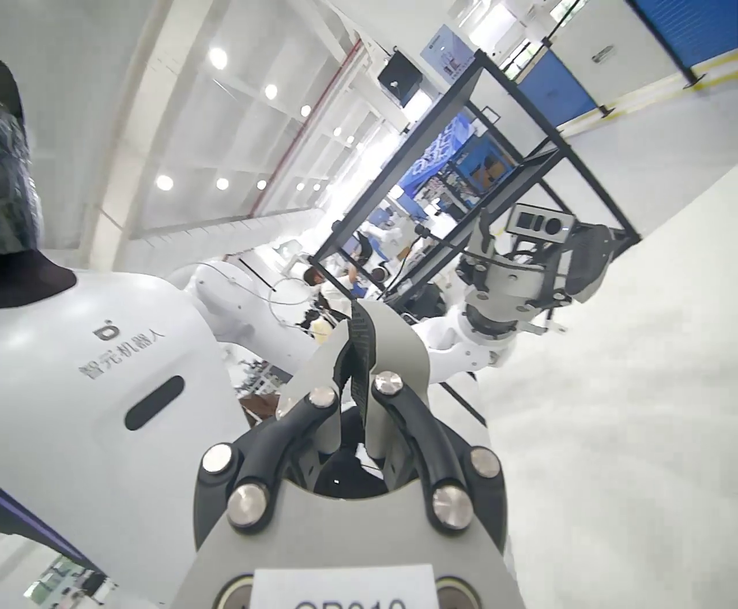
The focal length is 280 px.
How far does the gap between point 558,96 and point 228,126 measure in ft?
12.849

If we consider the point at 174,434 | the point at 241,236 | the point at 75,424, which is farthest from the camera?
the point at 241,236

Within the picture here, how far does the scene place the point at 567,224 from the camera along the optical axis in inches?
11.45

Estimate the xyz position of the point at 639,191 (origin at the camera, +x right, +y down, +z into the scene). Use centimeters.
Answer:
(154.7, -61.8, 139.7)

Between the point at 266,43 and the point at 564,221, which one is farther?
the point at 266,43

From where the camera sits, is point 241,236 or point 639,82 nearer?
point 639,82

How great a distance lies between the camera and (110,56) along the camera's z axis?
2013mm

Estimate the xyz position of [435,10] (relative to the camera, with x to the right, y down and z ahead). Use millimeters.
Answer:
(746, -2935, 2516)

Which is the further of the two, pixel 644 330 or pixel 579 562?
pixel 644 330

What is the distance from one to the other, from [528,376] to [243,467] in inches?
19.28

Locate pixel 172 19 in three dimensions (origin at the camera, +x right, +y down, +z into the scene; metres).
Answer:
(-1.558, -2.354, 2.023)

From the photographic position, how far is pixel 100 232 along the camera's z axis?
9.503 feet

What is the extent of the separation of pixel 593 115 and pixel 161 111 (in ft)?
13.732

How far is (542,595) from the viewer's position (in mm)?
231

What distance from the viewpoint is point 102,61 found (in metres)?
1.993

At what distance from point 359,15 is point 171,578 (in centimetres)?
404.7

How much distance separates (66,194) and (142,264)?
42.13 inches

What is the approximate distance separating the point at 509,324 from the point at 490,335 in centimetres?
3.2

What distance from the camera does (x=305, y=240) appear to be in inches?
221.45

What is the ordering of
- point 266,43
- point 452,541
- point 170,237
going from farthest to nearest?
1. point 170,237
2. point 266,43
3. point 452,541

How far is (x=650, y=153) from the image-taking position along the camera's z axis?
5.081 feet

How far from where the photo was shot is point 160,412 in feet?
0.889

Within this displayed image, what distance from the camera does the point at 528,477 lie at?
331 mm
